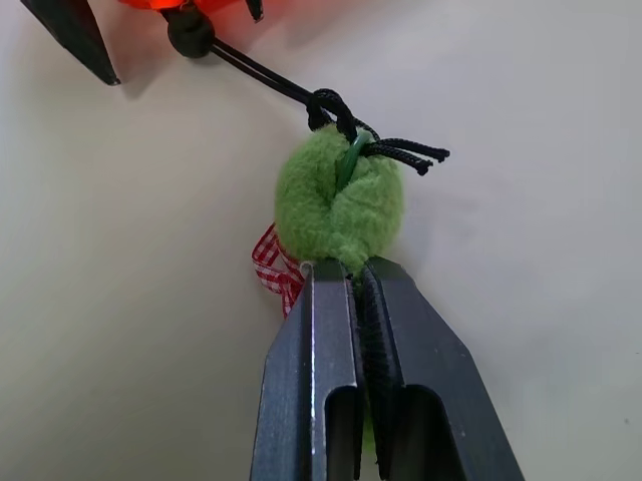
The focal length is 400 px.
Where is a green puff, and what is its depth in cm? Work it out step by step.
Pixel: (348, 225)
Edges: (281, 172), (392, 238)
Size in pixels = sqrt((392 - 281)**2 + (238 - 172)**2) = 129 px
Real size ~ 3.3 cm
Depth = focal length * real size / size in pixels = 400 * 3.3 / 129 = 10.2 cm
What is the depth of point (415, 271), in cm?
11.3
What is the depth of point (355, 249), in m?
0.091
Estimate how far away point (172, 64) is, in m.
0.150
